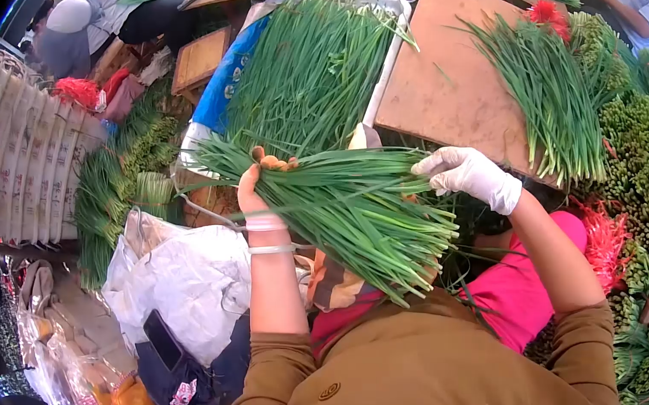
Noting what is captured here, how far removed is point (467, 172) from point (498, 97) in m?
0.316

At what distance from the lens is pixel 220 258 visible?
522 mm

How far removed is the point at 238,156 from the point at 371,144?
8.97 inches

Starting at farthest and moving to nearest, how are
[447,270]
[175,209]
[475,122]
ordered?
[175,209]
[447,270]
[475,122]

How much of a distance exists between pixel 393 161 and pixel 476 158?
131 millimetres

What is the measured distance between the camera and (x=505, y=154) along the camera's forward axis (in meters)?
0.426

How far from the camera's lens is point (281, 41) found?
2.173ft

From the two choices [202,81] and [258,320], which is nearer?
[258,320]

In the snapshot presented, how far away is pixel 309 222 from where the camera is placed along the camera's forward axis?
0.363m

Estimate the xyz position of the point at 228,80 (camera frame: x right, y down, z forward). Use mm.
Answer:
(-280, -343, 655)

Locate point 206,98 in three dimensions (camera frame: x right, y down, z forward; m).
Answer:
(-0.322, -0.276, 0.615)

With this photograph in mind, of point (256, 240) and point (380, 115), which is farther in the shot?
point (380, 115)

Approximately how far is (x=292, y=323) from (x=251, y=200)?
186 mm

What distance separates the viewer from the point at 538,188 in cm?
53.7

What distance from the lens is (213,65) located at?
752 millimetres

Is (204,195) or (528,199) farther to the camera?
(204,195)

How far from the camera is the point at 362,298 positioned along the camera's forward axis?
15.66 inches

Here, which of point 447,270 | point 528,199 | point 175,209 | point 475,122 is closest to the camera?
point 528,199

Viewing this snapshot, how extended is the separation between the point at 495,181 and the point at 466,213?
452 mm

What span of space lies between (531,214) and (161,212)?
1.020 meters

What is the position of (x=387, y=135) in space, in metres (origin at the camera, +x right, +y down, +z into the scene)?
(0.192, -0.208, 0.774)

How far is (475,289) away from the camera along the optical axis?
0.446 metres

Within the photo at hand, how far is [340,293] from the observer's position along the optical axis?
0.390 meters
